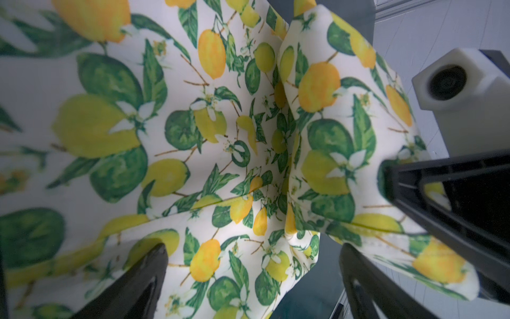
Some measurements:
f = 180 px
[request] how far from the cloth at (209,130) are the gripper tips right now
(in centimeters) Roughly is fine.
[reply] roughly 7 cm
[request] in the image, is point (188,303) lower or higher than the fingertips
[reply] lower
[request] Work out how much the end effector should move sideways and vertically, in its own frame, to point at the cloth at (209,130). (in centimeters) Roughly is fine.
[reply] left 3 cm, up 5 cm
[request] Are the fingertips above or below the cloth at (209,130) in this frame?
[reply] below
